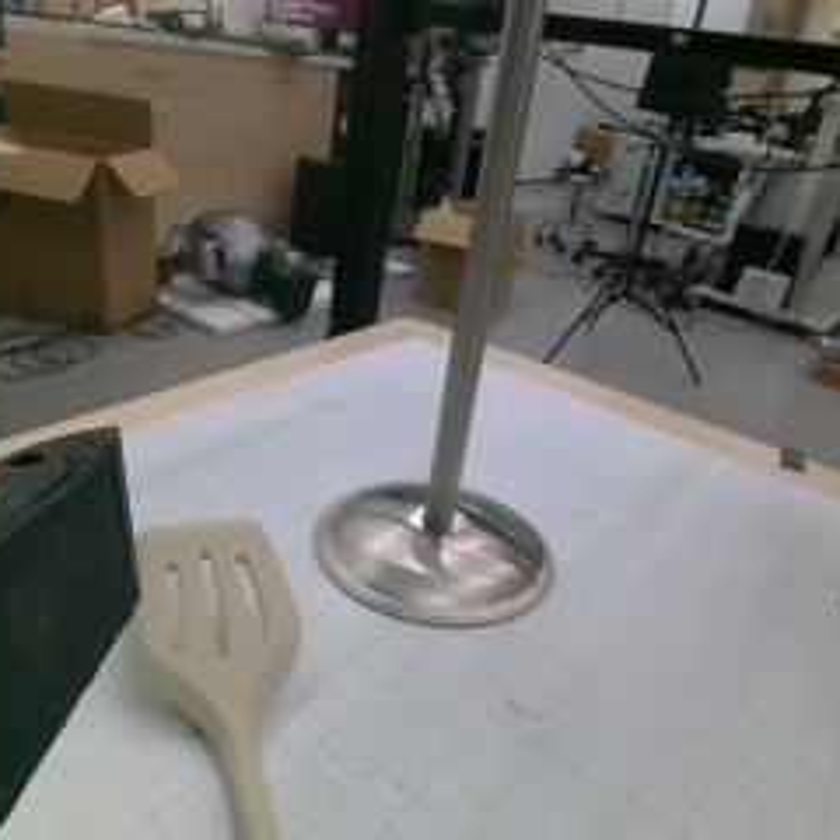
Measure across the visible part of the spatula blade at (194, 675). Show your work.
Real size ≈ 6.4 cm
Edge pixels: (140, 672), (286, 681)
Apparent size = √((286 − 140)² + (681 − 672)²) = 146 px
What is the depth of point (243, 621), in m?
0.357
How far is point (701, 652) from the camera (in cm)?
42.1
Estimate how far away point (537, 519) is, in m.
0.522
